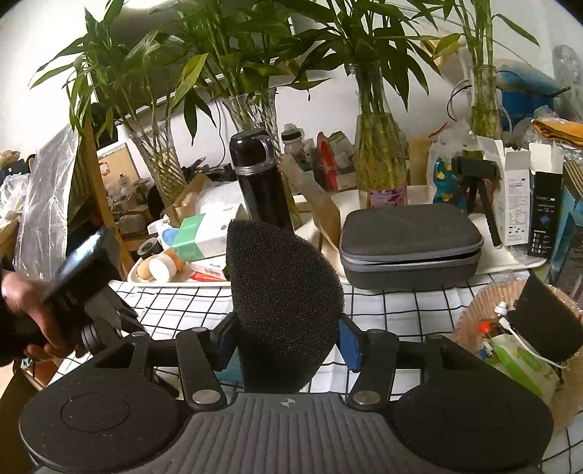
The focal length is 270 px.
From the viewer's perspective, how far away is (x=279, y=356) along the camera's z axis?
118 millimetres

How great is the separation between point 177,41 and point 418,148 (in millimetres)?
587

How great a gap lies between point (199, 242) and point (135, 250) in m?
0.618

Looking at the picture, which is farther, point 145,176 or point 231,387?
point 145,176

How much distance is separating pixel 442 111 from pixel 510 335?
837 millimetres

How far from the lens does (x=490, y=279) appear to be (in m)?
0.333

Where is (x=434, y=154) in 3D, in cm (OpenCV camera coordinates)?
(28.4, -19.3, 45.3)

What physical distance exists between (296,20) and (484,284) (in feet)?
3.055

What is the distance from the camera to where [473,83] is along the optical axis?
0.362 metres

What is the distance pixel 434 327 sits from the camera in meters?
0.309

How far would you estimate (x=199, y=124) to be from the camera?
40.15 inches

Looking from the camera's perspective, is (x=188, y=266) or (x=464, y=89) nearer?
(x=188, y=266)

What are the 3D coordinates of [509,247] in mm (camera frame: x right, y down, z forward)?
(389, -10, 365)

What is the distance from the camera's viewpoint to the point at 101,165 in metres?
1.168

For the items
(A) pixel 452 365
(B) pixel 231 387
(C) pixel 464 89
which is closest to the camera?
(A) pixel 452 365

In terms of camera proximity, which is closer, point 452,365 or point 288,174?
point 452,365

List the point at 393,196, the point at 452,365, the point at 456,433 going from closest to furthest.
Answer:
the point at 456,433 < the point at 452,365 < the point at 393,196

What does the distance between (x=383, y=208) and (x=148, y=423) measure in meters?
0.441

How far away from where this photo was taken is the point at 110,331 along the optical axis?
201mm

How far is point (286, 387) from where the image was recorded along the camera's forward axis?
0.119 metres

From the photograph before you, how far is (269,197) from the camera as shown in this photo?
1.258 ft

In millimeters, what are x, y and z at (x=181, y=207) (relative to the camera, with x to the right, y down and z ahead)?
(-235, -102, 571)

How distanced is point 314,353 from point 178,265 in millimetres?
454
